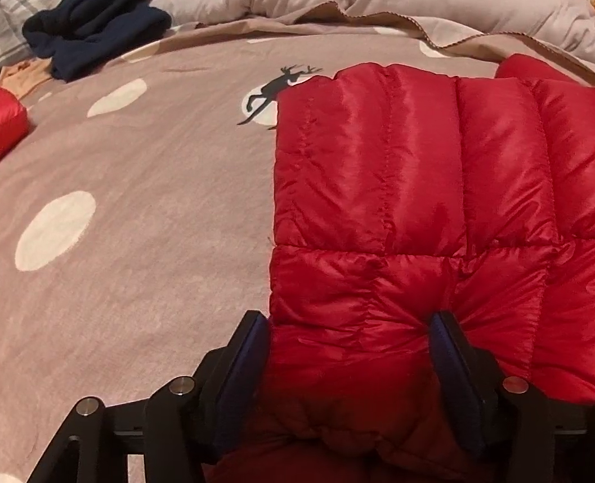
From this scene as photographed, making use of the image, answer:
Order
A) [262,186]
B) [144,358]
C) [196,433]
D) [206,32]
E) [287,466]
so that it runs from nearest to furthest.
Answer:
[196,433] < [287,466] < [144,358] < [262,186] < [206,32]

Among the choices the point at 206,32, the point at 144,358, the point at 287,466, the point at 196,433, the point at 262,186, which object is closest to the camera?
the point at 196,433

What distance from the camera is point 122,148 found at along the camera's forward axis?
231 millimetres

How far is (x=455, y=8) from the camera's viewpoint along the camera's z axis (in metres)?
0.269

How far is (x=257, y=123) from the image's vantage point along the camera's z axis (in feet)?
0.729

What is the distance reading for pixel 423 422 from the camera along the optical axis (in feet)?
0.285

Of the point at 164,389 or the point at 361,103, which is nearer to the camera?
the point at 164,389

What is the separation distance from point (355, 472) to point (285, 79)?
0.882 feet

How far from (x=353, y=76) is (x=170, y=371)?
126 mm

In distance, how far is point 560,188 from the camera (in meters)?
0.089

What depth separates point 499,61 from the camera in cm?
25.7

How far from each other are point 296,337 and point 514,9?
37.7 centimetres

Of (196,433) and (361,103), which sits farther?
(361,103)

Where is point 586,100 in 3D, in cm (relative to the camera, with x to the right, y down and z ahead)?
(11.2, -5.6, 9.2)

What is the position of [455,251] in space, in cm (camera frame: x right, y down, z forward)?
(4.9, 0.3, 9.9)

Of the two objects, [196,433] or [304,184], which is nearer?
[196,433]

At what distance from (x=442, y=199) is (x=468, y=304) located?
0.035 m

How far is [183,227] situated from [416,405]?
131mm

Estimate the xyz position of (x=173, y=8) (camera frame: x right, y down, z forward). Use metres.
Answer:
(-0.212, -0.359, 0.432)

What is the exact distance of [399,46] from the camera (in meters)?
0.287

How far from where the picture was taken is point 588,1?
0.966ft

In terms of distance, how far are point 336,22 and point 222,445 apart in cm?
39.3

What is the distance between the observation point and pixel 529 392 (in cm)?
6.2
